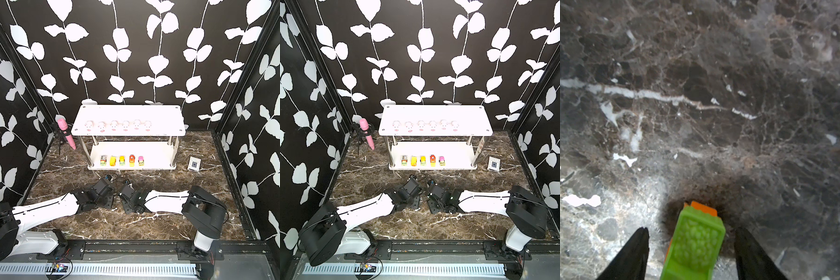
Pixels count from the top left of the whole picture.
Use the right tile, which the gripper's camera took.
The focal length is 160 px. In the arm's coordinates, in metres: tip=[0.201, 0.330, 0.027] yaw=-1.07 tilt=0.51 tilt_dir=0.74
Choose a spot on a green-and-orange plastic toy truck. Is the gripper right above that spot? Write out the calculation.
Green-and-orange plastic toy truck: pixel (694, 242)
Going straight down, the gripper lands at: (690, 233)
Gap right in the picture: about 0.005 m
Gap up in the picture: about 0.002 m
Picture right, in the arm's axes = (cos(yaw), sin(yaw)) = (cos(-1.07), sin(-1.07)) = (0.480, -0.877)
Picture up, in the arm's axes = (-sin(yaw), cos(yaw)) = (0.877, 0.480)
Move = gap right * picture right + gap up * picture up = 0.005 * (0.480, -0.877) + 0.002 * (0.877, 0.480) = (0.004, -0.003) m
New position = tip + move = (0.201, 0.330) + (0.004, -0.003) = (0.205, 0.327) m
Length of the move = sqrt(0.004^2 + (-0.003)^2) = 0.005 m
Lined up (within 0.02 m)? 0.005 < 0.02, so yes
